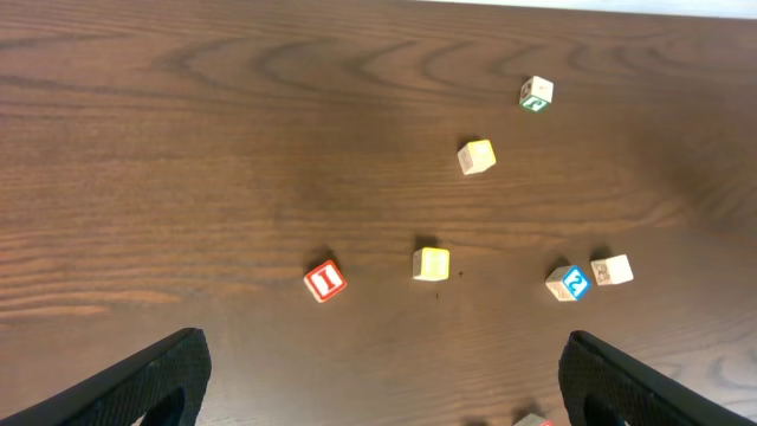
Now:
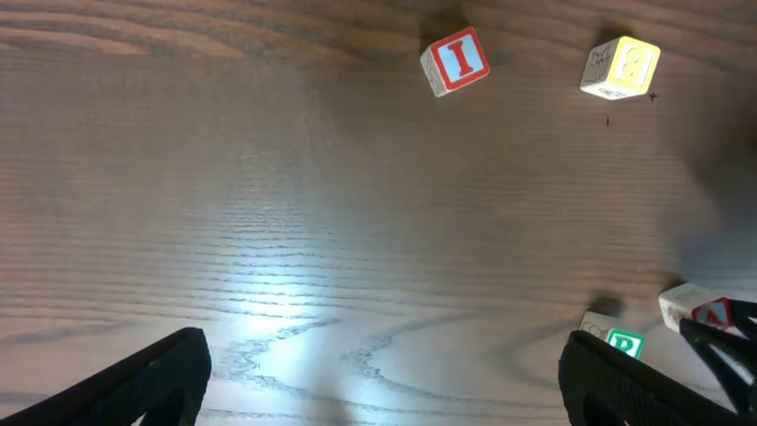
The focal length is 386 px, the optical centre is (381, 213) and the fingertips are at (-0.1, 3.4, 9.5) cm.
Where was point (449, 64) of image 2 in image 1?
[320, 285]
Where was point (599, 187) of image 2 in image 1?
[443, 340]
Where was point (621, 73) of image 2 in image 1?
[429, 269]
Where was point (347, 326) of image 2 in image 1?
out of view
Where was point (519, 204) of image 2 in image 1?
[391, 364]
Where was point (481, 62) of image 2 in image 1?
[340, 279]
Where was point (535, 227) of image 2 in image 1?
[409, 379]
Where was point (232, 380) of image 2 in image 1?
out of view
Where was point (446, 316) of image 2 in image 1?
out of view
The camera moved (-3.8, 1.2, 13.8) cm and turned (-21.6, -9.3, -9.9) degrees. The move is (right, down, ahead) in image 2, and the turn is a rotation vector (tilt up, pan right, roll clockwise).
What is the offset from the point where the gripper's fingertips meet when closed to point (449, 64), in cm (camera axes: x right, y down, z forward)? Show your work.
In image 1: (320, 285)
Lens distortion: small
Corrected for the turn = (320, 285) rotated by (21.6, 9.3, 9.9) degrees = (385, 132)
Disparity in y = 132 - 64 = 68 px
Pixels from centre = 132 - 213 = -81 px
Depth = (focal length * move down - pixels from centre * move ahead) / disparity = (386 * 1.2 - (-81) * 13.8) / 68 = (463.2 - (-1117.8)) / 68 = 1581 / 68 = 23.2 cm
Right of the camera = (x - centre x) * depth / focal length = (449 - 381) * 23.2 / 386 = 4.1 cm
Down from the camera = (y - centre y) * depth / focal length = (64 - 213) * 23.2 / 386 = -9.0 cm
Offset = (right, down, depth) - fingertips = (4.1, -9.0, 23.2) - (-0.1, 3.4, 9.5) = (4.2, -12.4, 13.7) cm
If I closed now, would that point be between the fingertips? no
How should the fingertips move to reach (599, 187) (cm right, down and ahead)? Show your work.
In image 1: (443, 340)
Lens distortion: small
Corrected for the turn = (443, 340) rotated by (21.6, 9.3, 9.9) degrees = (494, 206)
Disparity in x = 494 - 599 = -105 px
Pixels from centre = 494 - 381 = 113 px
Depth = (focal length * move right - pixels from centre * move ahead) / disparity = (386 * (-3.8) - 113 * 13.8) / (-105) = (-1466.8 - 1559.4) / (-105) = -3026.2 / (-105) = 28.8 cm
Right of the camera = (x - centre x) * depth / focal length = (599 - 381) * 28.8 / 386 = 16.3 cm
Down from the camera = (y - centre y) * depth / focal length = (187 - 213) * 28.8 / 386 = -1.9 cm
Offset = (right, down, depth) - fingertips = (16.3, -1.9, 28.8) - (-0.1, 3.4, 9.5) = (16.4, -5.3, 19.3) cm
If I closed now, would that point be between the fingertips? no
